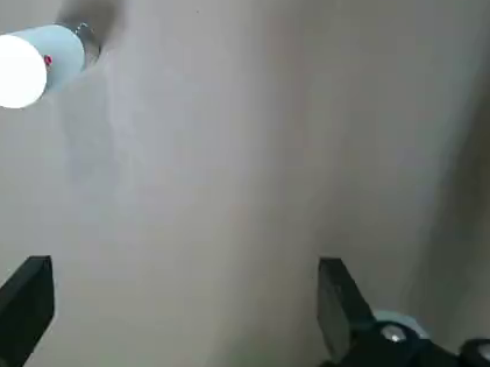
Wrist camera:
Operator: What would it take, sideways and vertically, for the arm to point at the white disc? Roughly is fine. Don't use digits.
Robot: Left by sixteen centimetres, up by six centimetres
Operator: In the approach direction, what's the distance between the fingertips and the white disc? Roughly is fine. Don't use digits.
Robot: Twenty-one centimetres
